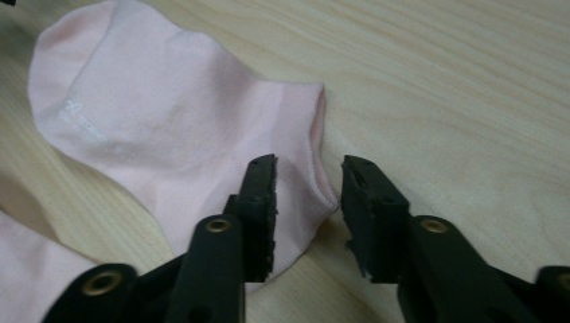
Quick one: the surface at (209, 228) or the surface at (104, 150), which is farther out from the camera? Reply in plain English.
=> The more distant is the surface at (104, 150).
Quick one: the surface at (398, 283) or the surface at (70, 133), which is farther out from the camera? Reply in plain English.
=> The more distant is the surface at (70, 133).
Quick one: the surface at (252, 76) or the surface at (292, 121), which is farther out from the camera? Reply in plain English.
=> The more distant is the surface at (252, 76).
